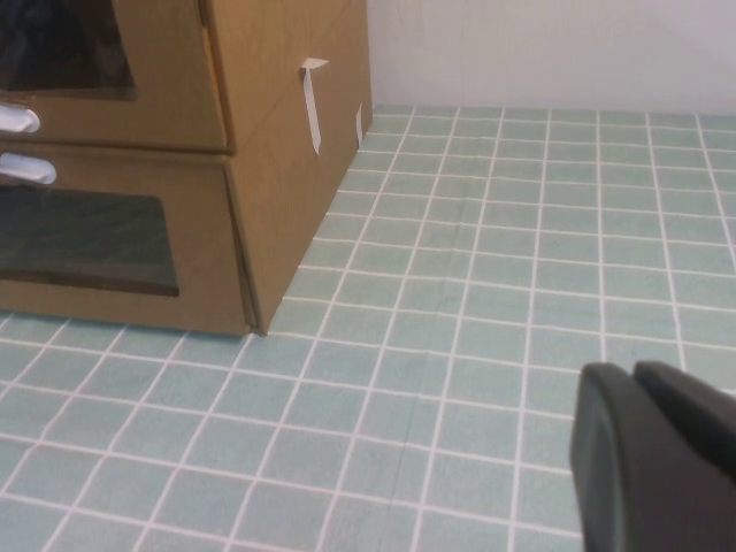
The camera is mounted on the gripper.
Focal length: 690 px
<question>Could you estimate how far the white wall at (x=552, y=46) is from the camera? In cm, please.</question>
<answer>74.2</answer>
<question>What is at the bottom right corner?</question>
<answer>It is a dark gripper finger or jaw, partly in view.</answer>
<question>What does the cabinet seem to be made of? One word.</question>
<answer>Cardboard</answer>
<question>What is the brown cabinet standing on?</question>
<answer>The brown cabinet is standing on a green surface with a white grid.</answer>
